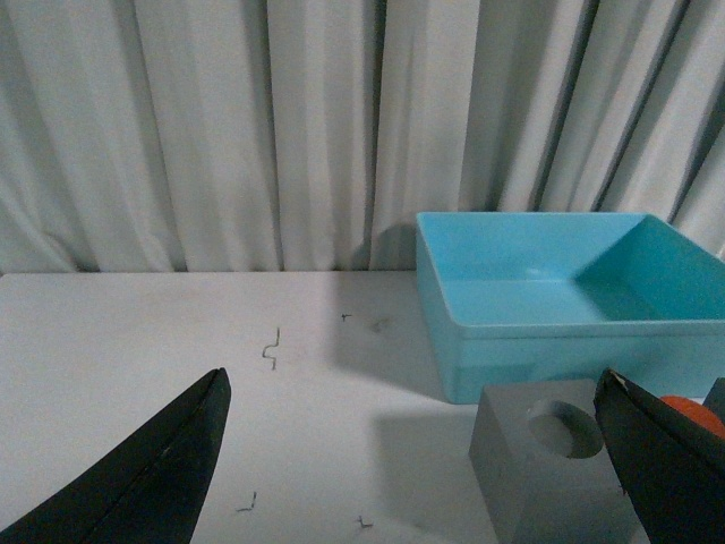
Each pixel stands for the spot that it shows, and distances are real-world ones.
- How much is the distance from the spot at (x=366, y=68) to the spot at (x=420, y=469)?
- 40.9 cm
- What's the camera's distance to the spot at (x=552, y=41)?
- 48.5 cm
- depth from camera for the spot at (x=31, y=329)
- 52.4 cm
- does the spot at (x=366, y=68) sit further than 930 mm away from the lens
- no
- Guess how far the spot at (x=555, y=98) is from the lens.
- 52.4 cm
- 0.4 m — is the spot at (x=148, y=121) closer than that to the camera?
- no
